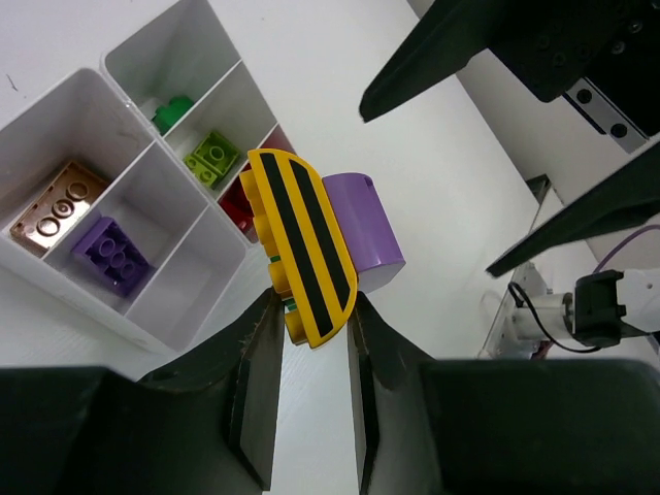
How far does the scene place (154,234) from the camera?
0.34 meters

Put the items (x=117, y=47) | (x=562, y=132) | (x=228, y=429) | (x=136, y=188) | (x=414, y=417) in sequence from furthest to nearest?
(x=562, y=132) → (x=136, y=188) → (x=117, y=47) → (x=228, y=429) → (x=414, y=417)

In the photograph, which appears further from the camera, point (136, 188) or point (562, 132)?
point (562, 132)

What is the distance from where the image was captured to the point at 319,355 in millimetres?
406

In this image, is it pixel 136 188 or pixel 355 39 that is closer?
pixel 136 188

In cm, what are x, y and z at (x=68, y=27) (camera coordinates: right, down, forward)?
(-22.3, -18.5, 33.6)

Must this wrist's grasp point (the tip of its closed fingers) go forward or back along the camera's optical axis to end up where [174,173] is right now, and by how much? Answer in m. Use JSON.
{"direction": "forward", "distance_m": 0.116}

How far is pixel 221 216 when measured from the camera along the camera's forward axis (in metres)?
0.29

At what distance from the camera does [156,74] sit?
32.4 cm

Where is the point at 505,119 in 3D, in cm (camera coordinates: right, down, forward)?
(31.3, -23.4, 73.2)

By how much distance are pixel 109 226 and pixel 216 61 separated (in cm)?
14.5

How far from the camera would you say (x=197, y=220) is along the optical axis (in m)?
0.27

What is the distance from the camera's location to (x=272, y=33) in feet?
1.52

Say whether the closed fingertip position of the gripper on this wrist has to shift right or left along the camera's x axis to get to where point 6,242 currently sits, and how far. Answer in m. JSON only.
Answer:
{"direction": "left", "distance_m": 0.147}

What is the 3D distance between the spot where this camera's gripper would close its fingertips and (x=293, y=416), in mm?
268

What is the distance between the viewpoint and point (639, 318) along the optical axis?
456mm

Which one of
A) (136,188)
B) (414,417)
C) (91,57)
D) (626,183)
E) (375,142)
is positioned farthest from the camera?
(375,142)

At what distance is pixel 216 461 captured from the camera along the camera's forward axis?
0.06m

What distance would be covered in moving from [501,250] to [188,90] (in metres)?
0.51

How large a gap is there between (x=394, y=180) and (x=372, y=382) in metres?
0.48

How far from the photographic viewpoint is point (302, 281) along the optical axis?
114 millimetres

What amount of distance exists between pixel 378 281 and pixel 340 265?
0.03 metres

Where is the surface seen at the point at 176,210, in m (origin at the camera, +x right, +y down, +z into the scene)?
(-0.119, -0.028, 0.305)

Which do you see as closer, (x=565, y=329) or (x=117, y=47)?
(x=117, y=47)

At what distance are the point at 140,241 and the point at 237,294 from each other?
0.09 m

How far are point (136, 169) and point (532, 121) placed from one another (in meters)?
0.68

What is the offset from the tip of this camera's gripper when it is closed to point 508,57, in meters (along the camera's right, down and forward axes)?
(0.085, -0.104, 0.030)
